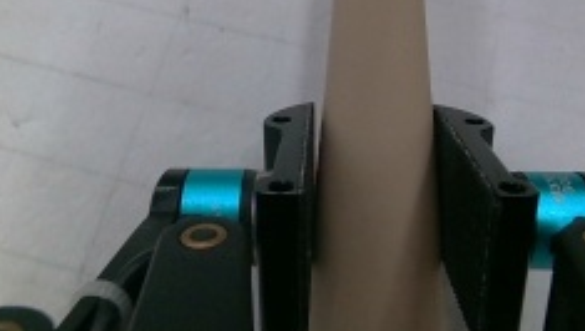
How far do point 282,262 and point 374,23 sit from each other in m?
0.045

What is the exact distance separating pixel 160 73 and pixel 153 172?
23 mm

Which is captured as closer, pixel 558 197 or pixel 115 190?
pixel 558 197

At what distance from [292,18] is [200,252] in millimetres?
75

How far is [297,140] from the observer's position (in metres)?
0.083

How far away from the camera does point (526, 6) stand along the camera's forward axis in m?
0.123

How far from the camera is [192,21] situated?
0.412 ft

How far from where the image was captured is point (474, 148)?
7.8 cm

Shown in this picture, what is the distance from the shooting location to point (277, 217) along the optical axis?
0.070 meters

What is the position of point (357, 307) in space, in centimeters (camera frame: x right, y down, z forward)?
(1.0, 2.0, 8.0)

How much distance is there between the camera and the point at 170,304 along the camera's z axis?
56 mm

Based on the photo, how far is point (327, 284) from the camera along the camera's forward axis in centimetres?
8.3

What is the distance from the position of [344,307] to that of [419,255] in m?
0.014

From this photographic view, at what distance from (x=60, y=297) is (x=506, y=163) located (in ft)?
0.315

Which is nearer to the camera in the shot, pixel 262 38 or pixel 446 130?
pixel 446 130

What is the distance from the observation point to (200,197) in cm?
7.7

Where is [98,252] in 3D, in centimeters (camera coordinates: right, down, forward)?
(-3.9, 1.8, 11.4)

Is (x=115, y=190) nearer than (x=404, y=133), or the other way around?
(x=404, y=133)

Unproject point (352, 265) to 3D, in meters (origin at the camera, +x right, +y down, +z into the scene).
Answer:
(0.009, 0.015, 0.081)

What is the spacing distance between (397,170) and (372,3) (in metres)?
0.031

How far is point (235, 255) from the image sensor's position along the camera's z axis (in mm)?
64
